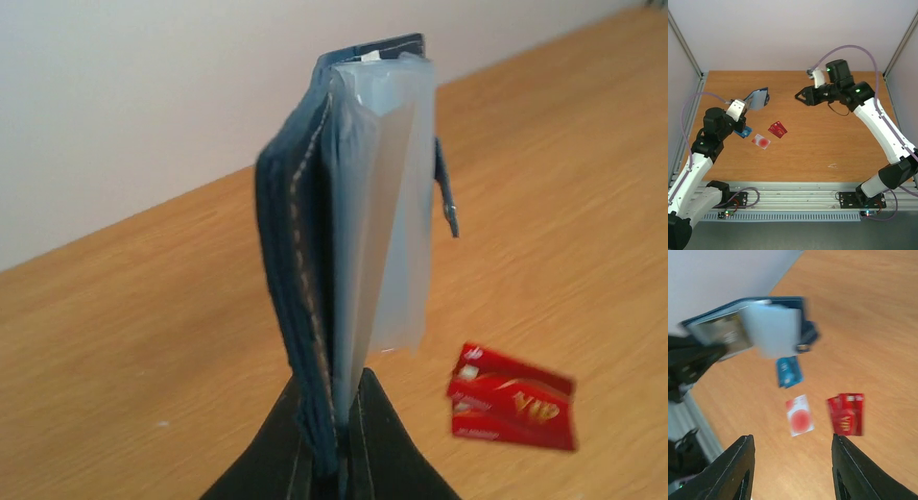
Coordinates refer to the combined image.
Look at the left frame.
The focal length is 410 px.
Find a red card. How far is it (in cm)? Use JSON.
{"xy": [513, 401], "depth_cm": 31.0}
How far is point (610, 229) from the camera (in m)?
0.401
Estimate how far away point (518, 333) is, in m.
0.346
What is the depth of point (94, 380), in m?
0.384
